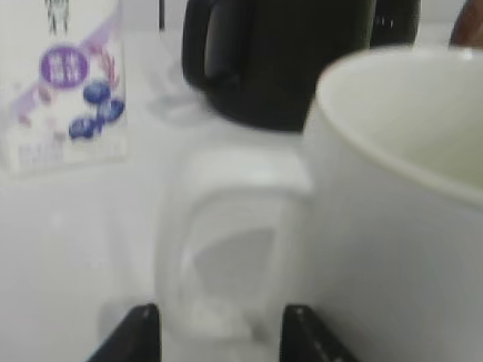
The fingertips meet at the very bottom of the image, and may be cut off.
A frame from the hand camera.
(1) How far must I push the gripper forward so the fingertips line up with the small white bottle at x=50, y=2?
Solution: Approx. 11.4cm
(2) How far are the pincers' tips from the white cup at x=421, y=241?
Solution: Approx. 5.1cm
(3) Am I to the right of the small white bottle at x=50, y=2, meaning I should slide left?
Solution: Yep
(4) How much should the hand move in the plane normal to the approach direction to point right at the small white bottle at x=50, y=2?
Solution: Left by 6.1cm, up by 7.0cm
